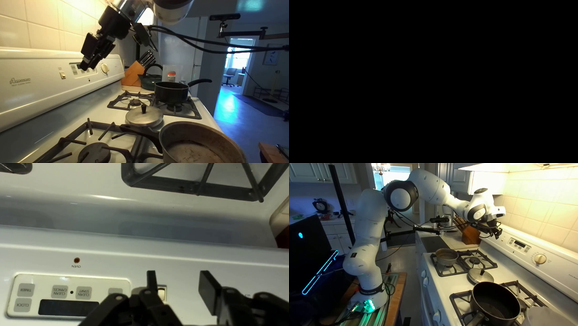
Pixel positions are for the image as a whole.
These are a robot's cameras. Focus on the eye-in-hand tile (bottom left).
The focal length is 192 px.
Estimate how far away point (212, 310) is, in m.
0.140
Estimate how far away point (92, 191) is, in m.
0.343
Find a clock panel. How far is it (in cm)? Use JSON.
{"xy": [45, 294], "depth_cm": 23.9}
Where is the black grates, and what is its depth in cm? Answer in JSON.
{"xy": [219, 191], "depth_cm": 35.1}
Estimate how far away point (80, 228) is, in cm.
38.2
